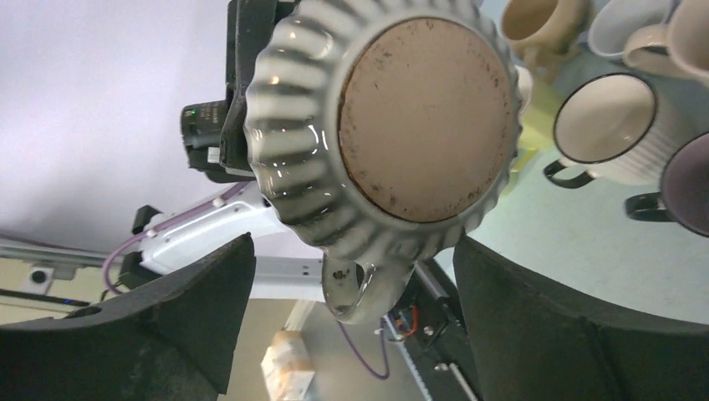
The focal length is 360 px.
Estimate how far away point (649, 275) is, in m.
0.35
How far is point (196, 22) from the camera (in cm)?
58.6
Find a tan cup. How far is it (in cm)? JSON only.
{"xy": [543, 25], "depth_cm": 45.5}
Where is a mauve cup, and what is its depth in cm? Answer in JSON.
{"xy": [678, 204], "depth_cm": 28.5}
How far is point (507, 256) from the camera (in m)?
0.49
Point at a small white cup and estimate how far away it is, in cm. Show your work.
Position in the image: (621, 129)
Edge pixels: (572, 188), (654, 89)
Span in pixels = sqrt((654 - 572)^2 + (188 - 89)^2) = 129 px
True span ≈ 12.3 cm
Distance from the camera = focal length * true span / span in pixels = 360 * 12.3 / 129 = 34.3 cm
